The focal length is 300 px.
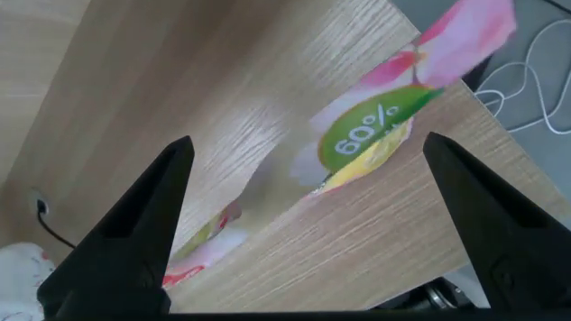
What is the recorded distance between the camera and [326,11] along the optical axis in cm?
26.8

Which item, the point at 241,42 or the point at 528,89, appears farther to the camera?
the point at 528,89

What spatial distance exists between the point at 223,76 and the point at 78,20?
213mm

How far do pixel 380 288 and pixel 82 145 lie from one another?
0.45 meters

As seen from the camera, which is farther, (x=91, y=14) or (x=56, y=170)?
(x=56, y=170)

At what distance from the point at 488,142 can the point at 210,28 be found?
0.29m

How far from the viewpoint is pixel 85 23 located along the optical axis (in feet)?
1.22

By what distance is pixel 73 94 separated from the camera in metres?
0.43

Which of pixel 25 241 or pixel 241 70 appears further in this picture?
pixel 25 241

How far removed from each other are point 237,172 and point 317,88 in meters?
0.13

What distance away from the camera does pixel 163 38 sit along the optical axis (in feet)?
1.12

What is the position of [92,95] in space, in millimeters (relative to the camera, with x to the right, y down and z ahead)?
(-271, -92, 410)

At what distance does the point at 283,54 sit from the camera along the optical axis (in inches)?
11.35

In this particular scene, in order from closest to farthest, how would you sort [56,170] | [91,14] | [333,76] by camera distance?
[333,76]
[91,14]
[56,170]

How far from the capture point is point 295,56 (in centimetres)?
28.4

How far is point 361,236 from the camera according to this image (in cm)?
28.9

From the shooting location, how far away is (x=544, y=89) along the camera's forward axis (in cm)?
81.4

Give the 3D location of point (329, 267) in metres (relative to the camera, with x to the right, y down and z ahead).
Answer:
(0.046, 0.112, 0.308)

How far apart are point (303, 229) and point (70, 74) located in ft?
1.31

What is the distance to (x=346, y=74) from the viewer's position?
269 millimetres

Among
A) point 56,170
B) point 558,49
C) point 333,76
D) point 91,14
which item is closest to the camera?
point 333,76

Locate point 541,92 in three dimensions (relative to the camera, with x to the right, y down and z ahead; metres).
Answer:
(0.712, -0.190, 0.818)
